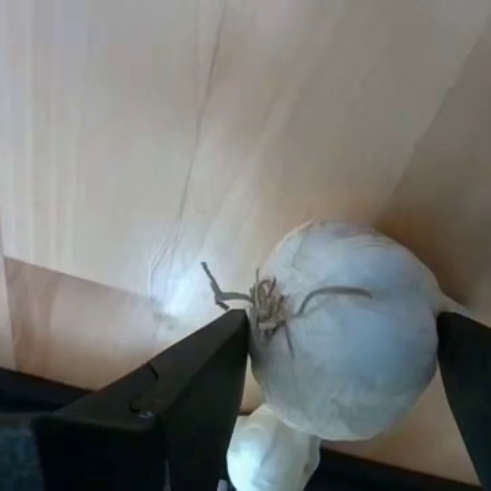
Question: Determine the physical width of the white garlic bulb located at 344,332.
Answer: It's about 4 centimeters across.

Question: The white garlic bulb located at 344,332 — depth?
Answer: 9 centimeters, roughly.

